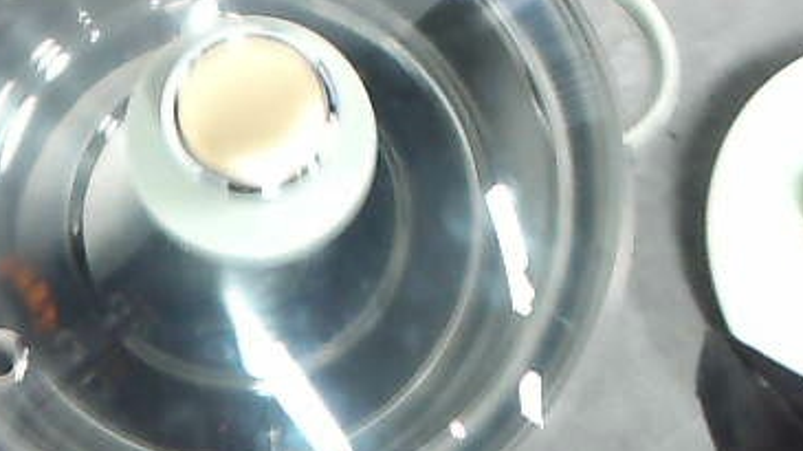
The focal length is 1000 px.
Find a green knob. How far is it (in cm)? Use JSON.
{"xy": [260, 119], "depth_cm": 25.7}
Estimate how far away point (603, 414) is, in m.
0.44
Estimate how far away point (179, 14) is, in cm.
39.3
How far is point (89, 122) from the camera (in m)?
0.40
